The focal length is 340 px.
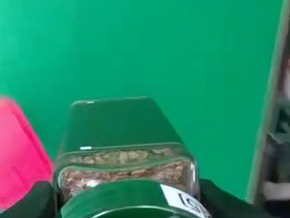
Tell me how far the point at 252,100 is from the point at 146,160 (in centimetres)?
36.0

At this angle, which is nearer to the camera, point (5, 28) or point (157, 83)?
point (5, 28)

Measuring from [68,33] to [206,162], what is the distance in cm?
21.2

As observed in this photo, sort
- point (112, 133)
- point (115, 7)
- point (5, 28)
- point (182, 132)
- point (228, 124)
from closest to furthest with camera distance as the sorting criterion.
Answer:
point (112, 133)
point (5, 28)
point (115, 7)
point (182, 132)
point (228, 124)

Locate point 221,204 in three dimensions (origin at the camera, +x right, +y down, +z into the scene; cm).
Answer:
(1.9, 2.5, 8.7)

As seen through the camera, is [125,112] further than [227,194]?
Yes

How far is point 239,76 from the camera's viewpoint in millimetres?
425

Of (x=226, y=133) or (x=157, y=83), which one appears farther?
(x=226, y=133)

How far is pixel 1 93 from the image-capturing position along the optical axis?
0.943 ft

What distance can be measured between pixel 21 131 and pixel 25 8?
0.139 meters

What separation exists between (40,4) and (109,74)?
0.093 meters

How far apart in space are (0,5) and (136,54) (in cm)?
14.1

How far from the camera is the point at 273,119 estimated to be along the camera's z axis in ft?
1.443

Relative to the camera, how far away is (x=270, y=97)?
1.458 ft

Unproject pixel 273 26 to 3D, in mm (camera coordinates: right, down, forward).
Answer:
(155, -100, 451)

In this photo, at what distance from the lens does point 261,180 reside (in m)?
0.444

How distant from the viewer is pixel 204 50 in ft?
1.313

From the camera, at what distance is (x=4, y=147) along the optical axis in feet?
0.688

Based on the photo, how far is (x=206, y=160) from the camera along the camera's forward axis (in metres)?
0.399

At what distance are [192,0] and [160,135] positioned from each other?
31.3 cm

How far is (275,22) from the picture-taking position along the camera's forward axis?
0.453 metres

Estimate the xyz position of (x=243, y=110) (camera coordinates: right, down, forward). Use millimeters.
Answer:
(117, 2, 427)

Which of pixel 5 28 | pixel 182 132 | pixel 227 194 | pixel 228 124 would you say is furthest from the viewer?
pixel 228 124
